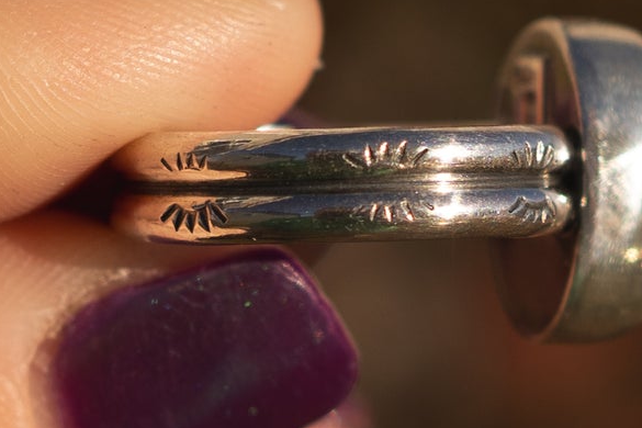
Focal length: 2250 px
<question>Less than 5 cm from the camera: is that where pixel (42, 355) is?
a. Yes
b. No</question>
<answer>b.</answer>
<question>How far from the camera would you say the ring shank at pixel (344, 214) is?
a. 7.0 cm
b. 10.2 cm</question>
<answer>b.</answer>
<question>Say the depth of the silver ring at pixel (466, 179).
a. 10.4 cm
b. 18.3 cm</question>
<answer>a.</answer>
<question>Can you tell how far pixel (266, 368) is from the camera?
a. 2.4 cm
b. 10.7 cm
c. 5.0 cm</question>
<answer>b.</answer>
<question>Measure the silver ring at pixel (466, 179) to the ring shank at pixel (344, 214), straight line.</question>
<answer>0.6 cm</answer>
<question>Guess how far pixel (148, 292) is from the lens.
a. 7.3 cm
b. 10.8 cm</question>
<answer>b.</answer>
